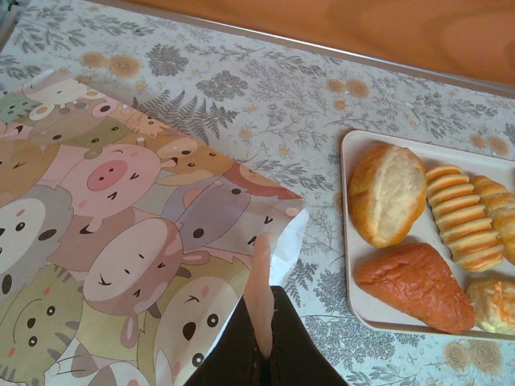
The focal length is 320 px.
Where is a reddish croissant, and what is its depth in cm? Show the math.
Pixel: (414, 285)
Edges: (374, 257), (472, 307)
Size in pixels = √((472 - 374)² + (307 - 257)²) = 110 px
Physical size ≈ 12.5 cm
Distance = focal length · physical size / size in pixels = 320 · 12.5 / 110 = 36.4 cm
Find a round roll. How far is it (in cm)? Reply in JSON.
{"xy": [388, 193], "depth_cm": 36.7}
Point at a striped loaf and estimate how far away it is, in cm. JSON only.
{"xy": [463, 217], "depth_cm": 39.9}
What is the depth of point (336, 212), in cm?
40.7
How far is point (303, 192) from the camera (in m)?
0.41
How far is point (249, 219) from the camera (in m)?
0.17
